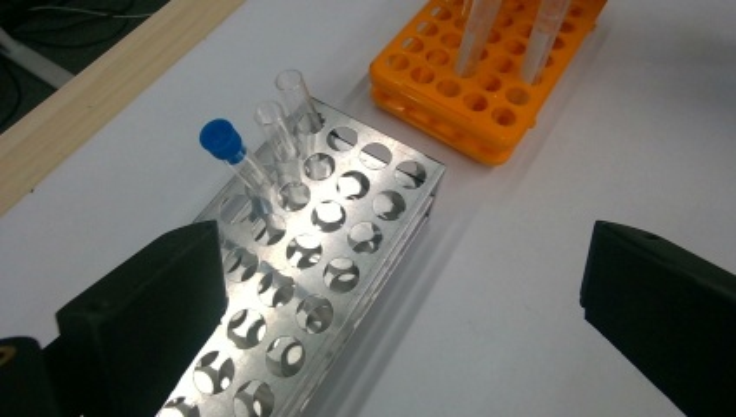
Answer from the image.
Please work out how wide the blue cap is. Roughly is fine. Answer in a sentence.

Side to side, the width of the blue cap is about 15 mm.

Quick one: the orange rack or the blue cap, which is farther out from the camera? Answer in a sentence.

Out of the blue cap and the orange rack, the one further from the camera is the orange rack.

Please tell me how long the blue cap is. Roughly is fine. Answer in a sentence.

At full length, the blue cap measures close to 22 mm.

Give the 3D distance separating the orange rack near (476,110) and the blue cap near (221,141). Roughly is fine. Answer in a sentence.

The actual distance between the orange rack near (476,110) and the blue cap near (221,141) is close to 192 mm.

